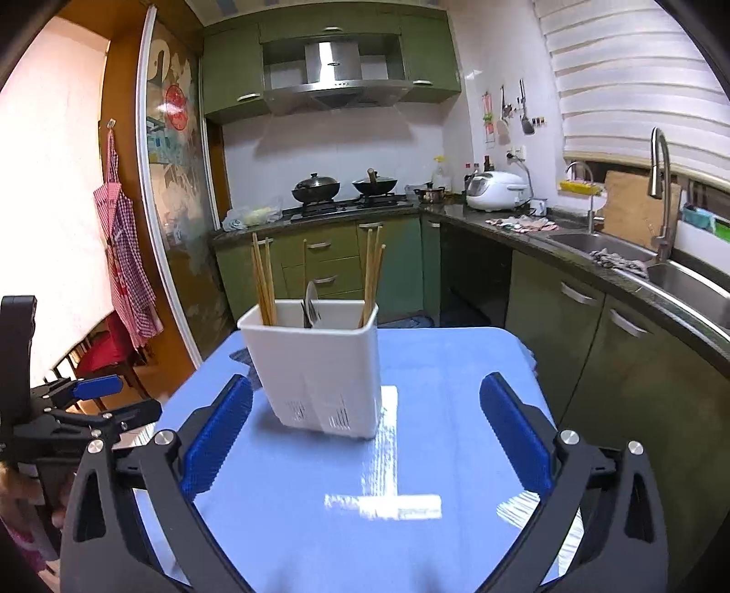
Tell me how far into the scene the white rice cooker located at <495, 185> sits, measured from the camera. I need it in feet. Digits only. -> 4.1
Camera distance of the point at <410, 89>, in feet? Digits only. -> 5.0
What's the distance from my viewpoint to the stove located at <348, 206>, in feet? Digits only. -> 5.7
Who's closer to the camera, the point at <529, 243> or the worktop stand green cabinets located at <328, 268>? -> point at <529, 243>
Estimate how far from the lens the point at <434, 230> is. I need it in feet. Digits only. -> 4.9
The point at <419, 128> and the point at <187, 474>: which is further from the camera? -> point at <419, 128>
